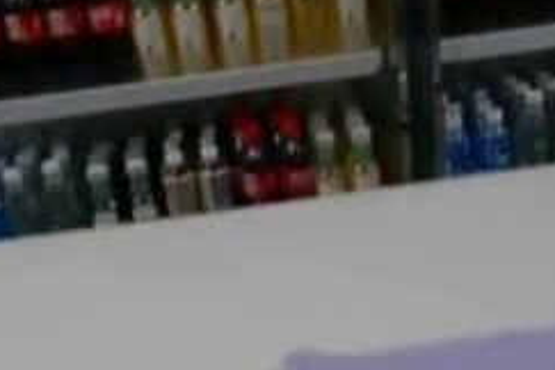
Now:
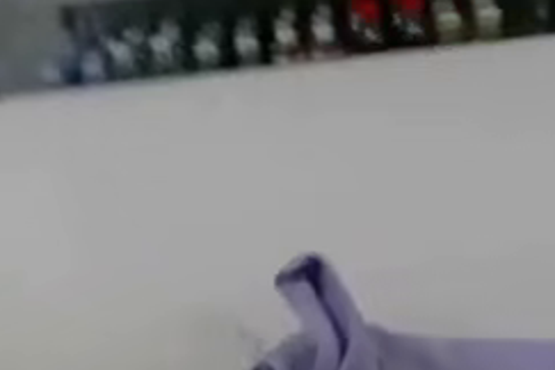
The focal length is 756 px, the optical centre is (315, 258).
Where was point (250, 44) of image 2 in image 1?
[139, 166]
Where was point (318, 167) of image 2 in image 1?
[209, 322]
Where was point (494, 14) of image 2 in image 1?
[365, 132]
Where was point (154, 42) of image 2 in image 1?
[45, 166]
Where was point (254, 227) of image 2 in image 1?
out of view
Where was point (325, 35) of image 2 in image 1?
[211, 156]
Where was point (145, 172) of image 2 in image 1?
[53, 330]
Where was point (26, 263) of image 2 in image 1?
out of view
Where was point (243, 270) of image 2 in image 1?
out of view
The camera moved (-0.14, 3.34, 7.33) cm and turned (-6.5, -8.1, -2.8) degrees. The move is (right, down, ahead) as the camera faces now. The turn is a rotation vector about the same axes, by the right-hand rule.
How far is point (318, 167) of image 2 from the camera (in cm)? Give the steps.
Match in image 1: (209, 322)
Lens distortion: small
With the camera's turn undone = (209, 322) rotated by (6.5, 8.1, 2.8) degrees = (316, 233)
Disparity in y = 233 - 167 = 66 px
Pixels from centre = 233 - 258 = -25 px
Depth = (focal length * move down - pixels from centre * move ahead) / disparity = (756 * 3.34 - (-25) * 7.33) / 66 = (2525.04 - (-183.25)) / 66 = 2708.29 / 66 = 41.0 cm
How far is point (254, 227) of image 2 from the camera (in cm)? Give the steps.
Match in image 1: out of view, so can't triangulate
Depth: about 37.5 cm
